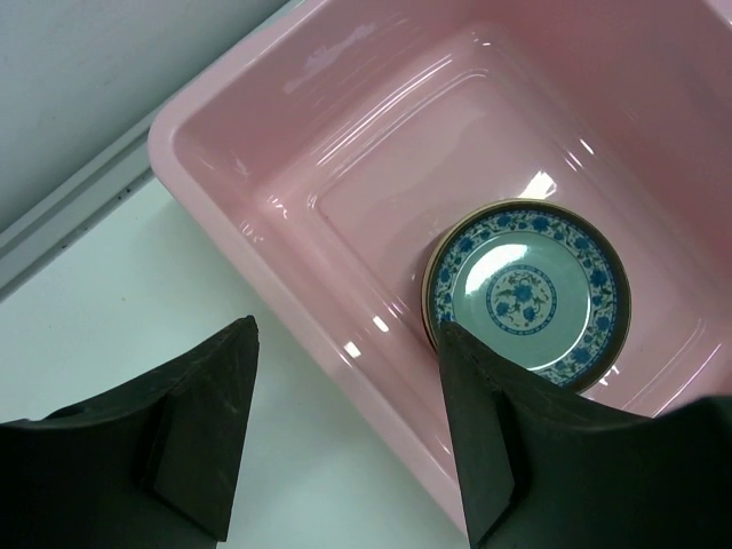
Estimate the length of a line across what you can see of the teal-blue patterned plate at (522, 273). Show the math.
Actual size ≈ 15.2 cm
Edges: (433, 256), (629, 318)
Size in the image = √((629 − 433)² + (318 − 256)²) = 206 px
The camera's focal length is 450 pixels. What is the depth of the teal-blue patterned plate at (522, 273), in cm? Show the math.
Depth = focal length × actual size ÷ size in the image = 450 × 15.2 ÷ 206 = 33.2 cm
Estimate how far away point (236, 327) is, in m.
0.133
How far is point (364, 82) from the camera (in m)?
0.356
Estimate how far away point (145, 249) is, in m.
0.391
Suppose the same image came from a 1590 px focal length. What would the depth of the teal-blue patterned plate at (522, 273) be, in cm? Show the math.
Depth = focal length × actual size ÷ size in the image = 1590 × 15.2 ÷ 206 = 117.3 cm
